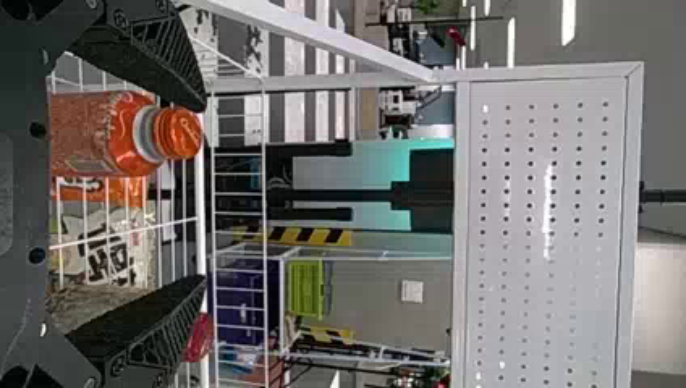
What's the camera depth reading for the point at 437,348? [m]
2.0
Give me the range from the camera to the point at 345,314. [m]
2.2
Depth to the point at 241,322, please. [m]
1.8
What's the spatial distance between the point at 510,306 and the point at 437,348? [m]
1.8
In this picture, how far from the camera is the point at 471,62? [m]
7.6
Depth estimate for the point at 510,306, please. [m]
0.4
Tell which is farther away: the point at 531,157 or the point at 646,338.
point at 646,338
